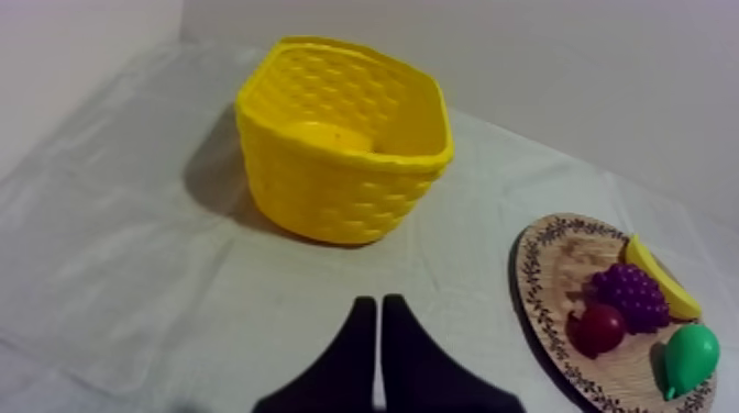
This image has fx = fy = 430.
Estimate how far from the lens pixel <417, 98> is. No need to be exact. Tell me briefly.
That's 47 cm.
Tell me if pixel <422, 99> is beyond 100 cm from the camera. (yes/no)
no
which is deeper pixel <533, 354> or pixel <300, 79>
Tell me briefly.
Farther: pixel <300, 79>
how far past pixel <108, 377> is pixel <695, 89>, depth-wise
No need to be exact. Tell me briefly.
By about 36 cm.
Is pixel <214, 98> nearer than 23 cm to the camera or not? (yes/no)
no
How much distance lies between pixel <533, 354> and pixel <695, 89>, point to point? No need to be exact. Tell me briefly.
It's about 62 cm.
